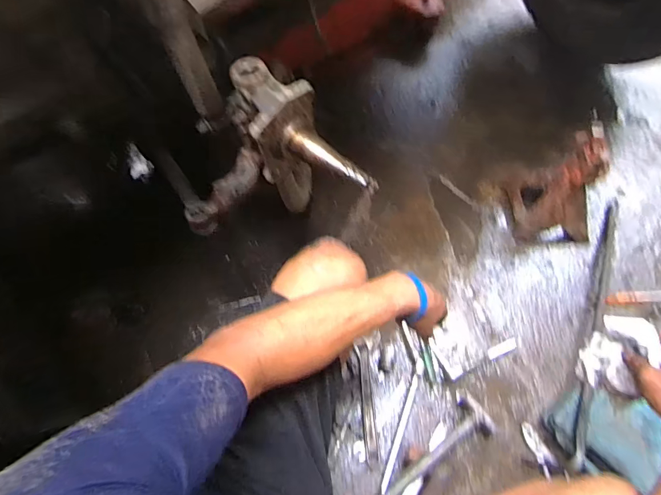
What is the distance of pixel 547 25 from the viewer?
1313 mm

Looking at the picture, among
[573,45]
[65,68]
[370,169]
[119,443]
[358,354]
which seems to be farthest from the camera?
[573,45]

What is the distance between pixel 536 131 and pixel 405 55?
469 millimetres

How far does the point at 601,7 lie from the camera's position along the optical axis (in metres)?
1.14

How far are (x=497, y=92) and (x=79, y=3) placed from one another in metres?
1.11

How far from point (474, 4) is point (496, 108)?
43.9 cm

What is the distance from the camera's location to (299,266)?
54.3cm

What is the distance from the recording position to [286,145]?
61.3 cm

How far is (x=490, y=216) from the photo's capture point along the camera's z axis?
1.06m

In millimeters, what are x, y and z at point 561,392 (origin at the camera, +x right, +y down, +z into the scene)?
(488, 306, 874)

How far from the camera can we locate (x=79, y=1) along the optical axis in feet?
1.93

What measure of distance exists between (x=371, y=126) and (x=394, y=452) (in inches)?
33.62

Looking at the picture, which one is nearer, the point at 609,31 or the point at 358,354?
the point at 358,354

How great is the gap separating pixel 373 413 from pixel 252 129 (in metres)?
0.61

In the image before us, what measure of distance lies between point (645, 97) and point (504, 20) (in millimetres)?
491

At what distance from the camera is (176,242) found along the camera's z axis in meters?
0.96

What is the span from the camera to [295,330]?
1.420 feet

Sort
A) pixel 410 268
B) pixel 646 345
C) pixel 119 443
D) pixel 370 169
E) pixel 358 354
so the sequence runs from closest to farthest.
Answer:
pixel 119 443 → pixel 646 345 → pixel 358 354 → pixel 410 268 → pixel 370 169

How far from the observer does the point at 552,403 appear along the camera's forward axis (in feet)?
2.83

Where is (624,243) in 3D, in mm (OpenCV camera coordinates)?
(719, -10, 1014)

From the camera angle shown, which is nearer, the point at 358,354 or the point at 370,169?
the point at 358,354

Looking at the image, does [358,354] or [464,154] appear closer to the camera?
[358,354]

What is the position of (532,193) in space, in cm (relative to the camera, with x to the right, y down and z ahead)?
(50.4, -13.4, 103.2)
